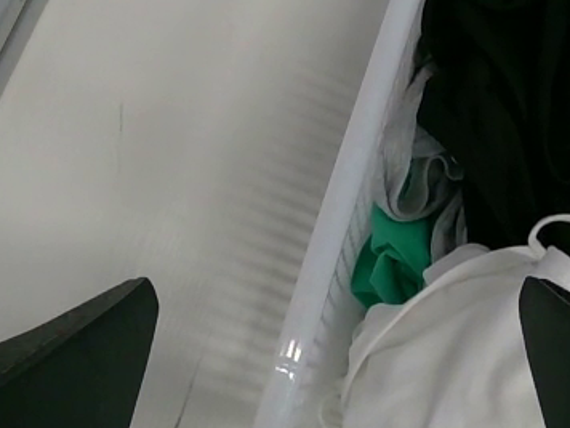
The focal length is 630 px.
Q1. Estimate the camera's range to the spot at (x=485, y=95).
A1. Close to 277 millimetres.

Q2. Estimate the camera's range to the spot at (x=274, y=39).
A2. Close to 397 millimetres.

Q3. Estimate the camera's range to the spot at (x=77, y=80).
A3. Close to 382 millimetres.

Q4. Estimate the camera's range to the spot at (x=236, y=114).
A4. Close to 386 millimetres.

Q5. Estimate the camera's range to the spot at (x=271, y=191).
A5. Close to 379 millimetres.

Q6. Estimate the camera's range to the spot at (x=546, y=199).
A6. Close to 274 millimetres.

